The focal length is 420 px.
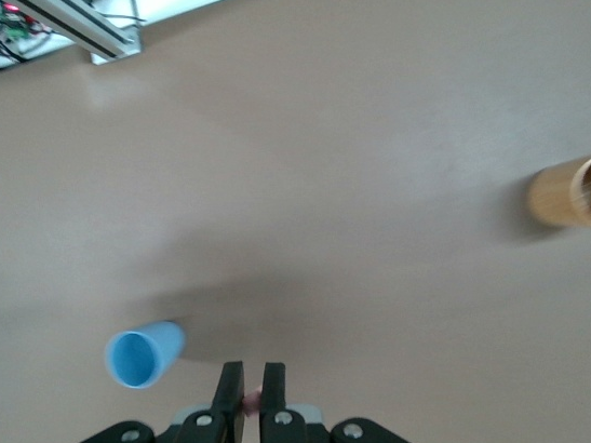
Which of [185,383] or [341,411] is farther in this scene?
[185,383]

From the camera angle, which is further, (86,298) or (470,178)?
(86,298)

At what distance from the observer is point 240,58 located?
2.037 ft

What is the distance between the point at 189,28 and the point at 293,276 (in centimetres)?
40.5

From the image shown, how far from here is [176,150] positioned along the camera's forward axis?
0.643 meters

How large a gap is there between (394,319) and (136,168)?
17.95 inches

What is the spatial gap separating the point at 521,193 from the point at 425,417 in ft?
1.108

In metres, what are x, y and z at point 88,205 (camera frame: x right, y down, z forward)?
(-0.340, -0.026, 0.671)

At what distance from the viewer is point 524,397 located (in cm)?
56.9

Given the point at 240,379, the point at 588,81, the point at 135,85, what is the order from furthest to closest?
the point at 135,85
the point at 588,81
the point at 240,379

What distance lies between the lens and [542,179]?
0.533 m

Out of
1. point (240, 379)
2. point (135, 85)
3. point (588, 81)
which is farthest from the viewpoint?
point (135, 85)

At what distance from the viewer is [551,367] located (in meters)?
0.562

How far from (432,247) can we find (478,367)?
17.8 centimetres

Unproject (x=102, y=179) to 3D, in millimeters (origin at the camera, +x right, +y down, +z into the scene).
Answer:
(-313, -67, 666)

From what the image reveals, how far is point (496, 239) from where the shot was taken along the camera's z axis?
0.570m

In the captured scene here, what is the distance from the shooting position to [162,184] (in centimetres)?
64.8

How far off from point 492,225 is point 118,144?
569mm

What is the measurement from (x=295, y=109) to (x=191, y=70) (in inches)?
6.80

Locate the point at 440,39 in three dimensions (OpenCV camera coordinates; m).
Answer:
(0.195, -0.245, 0.573)

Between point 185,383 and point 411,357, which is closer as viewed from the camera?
point 411,357

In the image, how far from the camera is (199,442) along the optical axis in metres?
0.104

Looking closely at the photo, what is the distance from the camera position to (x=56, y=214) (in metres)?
0.682
